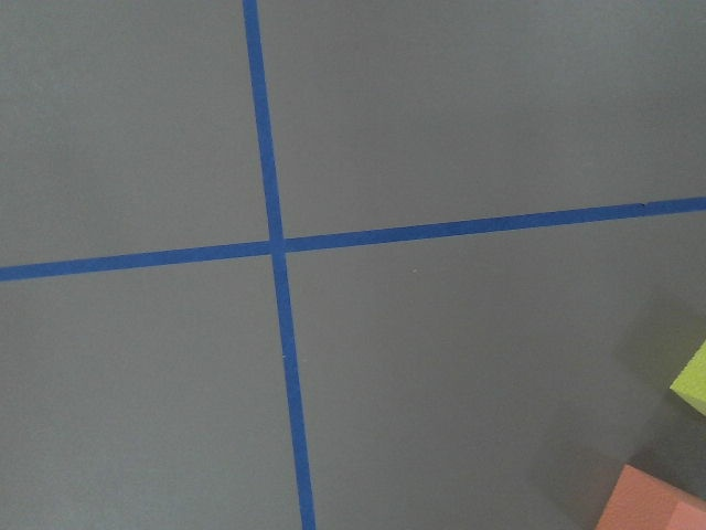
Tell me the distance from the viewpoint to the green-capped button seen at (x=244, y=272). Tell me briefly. This image doesn't seem to have a green-capped button in it.
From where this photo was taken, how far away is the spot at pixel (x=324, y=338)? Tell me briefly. 36.4 centimeters or so.
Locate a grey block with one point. I'd need a view that shows the grey block, and this one doesn't.
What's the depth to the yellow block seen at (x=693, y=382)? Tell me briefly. Its depth is about 36.4 centimeters.
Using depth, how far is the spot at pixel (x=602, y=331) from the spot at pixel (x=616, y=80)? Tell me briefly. About 17.7 centimeters apart.
